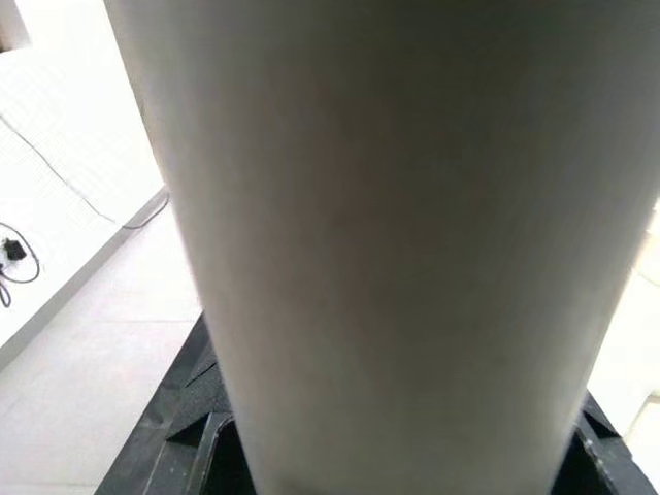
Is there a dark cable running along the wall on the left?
Yes, a thin dark cable runs down the wall on the left.
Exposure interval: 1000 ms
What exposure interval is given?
1000 ms
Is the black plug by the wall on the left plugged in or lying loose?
It appears to be plugged in at the wall.
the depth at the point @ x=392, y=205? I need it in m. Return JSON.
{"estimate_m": 0.037}
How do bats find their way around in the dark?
Many bats use echolocation, making high-pitched calls and listening for the echoes.
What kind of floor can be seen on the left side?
A pale, light-coloured tiled floor
